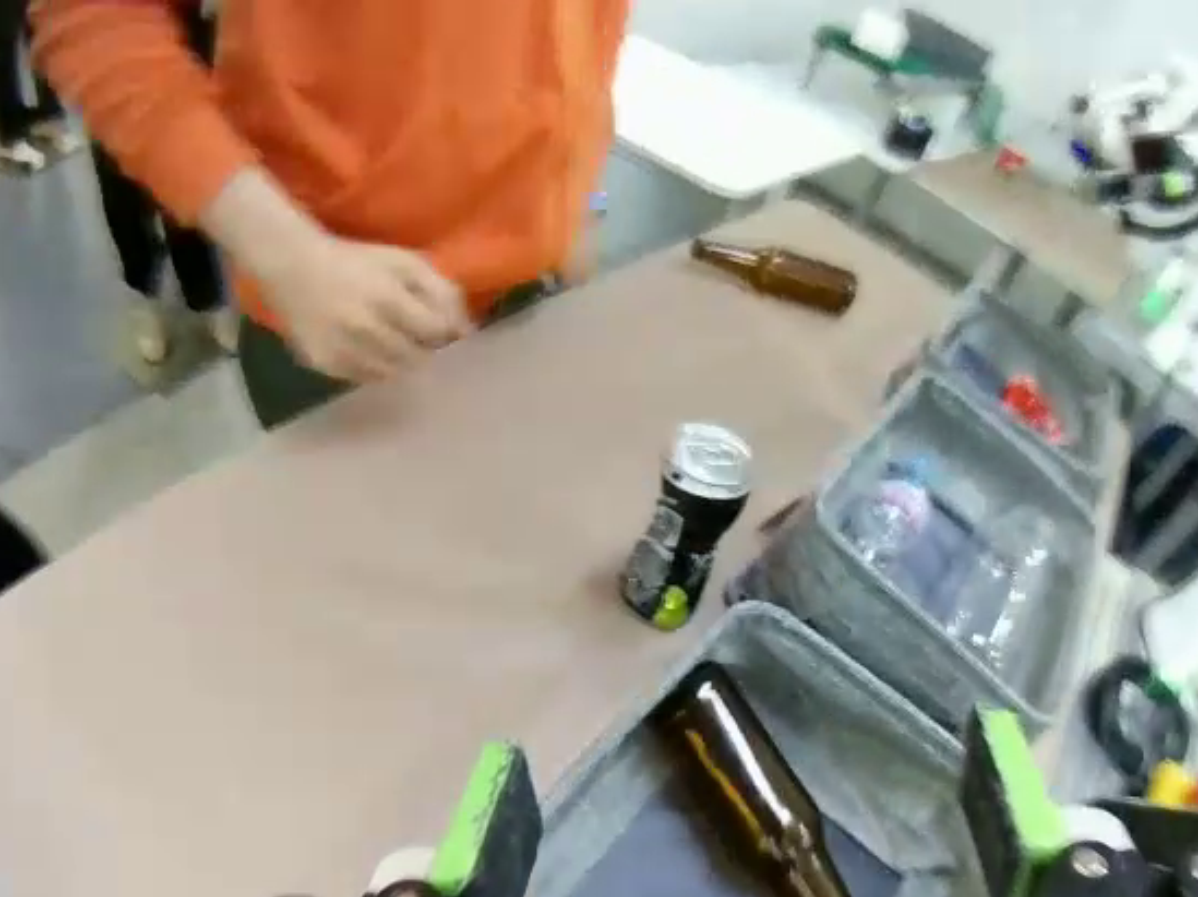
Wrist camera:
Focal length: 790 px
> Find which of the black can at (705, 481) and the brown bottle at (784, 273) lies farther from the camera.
From the camera's viewpoint, the farther of the black can at (705, 481) and the brown bottle at (784, 273) is the brown bottle.
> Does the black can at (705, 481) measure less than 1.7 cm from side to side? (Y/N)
N.
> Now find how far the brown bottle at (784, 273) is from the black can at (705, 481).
The straight-line distance between the black can at (705, 481) and the brown bottle at (784, 273) is 497 mm.
